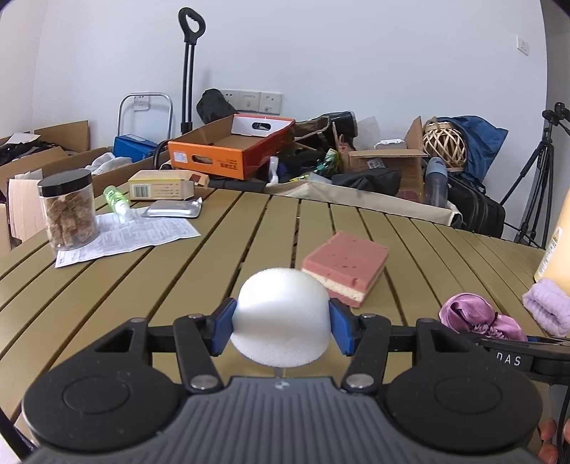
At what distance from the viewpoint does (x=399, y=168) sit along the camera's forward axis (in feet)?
2.122

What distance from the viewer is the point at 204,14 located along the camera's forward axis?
31.31 inches

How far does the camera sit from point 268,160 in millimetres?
682

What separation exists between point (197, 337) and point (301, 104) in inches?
41.58

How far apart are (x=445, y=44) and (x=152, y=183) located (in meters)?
1.241

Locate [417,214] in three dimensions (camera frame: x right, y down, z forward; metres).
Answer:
(0.308, -0.054, 0.555)

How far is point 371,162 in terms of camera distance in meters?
0.633

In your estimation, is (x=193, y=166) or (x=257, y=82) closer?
(x=193, y=166)

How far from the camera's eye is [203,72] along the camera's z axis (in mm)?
922

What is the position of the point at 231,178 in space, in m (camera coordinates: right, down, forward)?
(-0.125, -0.141, 0.615)

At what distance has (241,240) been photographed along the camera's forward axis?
36.0 centimetres

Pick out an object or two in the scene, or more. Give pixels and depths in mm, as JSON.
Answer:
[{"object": "slatted olive table", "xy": [124, 292], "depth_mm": 232}, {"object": "white foam dome", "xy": [281, 310], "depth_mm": 129}, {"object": "black-lidded jar", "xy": [69, 210], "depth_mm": 267}, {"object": "printed leaflet", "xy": [124, 235], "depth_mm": 328}, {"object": "foil blister pack", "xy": [174, 208], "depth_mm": 409}, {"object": "small green bottle", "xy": [115, 200], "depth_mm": 382}]

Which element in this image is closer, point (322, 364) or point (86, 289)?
point (322, 364)

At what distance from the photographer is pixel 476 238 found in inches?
19.22

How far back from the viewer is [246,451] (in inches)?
1.50

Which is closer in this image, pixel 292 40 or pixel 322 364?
pixel 322 364

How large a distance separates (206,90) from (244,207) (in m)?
0.736

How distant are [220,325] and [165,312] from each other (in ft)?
0.464
